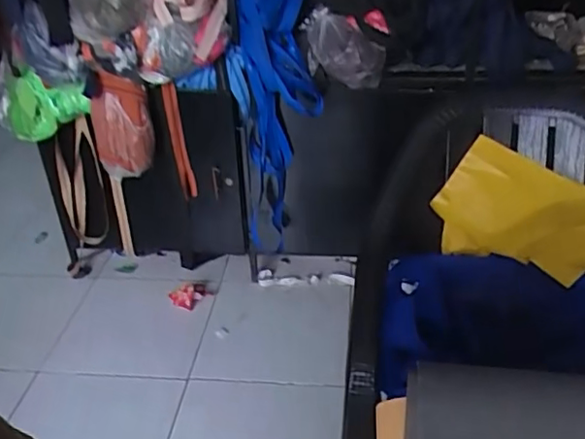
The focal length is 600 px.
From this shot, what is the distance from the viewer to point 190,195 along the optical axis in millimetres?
1672

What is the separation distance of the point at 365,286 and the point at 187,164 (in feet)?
1.904

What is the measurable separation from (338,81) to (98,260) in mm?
992

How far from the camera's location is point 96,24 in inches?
55.18

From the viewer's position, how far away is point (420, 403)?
1.454 ft

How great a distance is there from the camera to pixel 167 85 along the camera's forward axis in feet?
4.769

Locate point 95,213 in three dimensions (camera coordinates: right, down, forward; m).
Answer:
(-0.569, -0.018, 1.731)

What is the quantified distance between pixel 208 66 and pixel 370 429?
2.946 feet

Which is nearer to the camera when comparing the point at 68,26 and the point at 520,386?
the point at 520,386

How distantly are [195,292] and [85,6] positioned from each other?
826mm

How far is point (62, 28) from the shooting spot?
4.801 feet

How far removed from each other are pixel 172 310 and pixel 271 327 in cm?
29.8

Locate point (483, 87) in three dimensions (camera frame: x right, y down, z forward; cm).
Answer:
(47.1, -32.4, 146.9)

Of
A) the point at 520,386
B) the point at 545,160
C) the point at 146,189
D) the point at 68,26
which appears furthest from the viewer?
the point at 146,189

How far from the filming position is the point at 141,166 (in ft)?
5.105

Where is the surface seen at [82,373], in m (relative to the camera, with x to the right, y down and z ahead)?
(-0.563, 0.413, 1.611)

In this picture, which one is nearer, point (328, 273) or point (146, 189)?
point (146, 189)

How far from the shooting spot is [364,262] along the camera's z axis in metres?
1.648

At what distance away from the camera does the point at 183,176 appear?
64.27 inches

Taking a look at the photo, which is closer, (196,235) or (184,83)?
(184,83)

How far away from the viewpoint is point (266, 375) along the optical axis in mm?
1549

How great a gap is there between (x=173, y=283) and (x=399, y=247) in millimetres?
760

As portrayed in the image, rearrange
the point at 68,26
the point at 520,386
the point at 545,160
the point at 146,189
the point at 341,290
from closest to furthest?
1. the point at 520,386
2. the point at 545,160
3. the point at 68,26
4. the point at 146,189
5. the point at 341,290
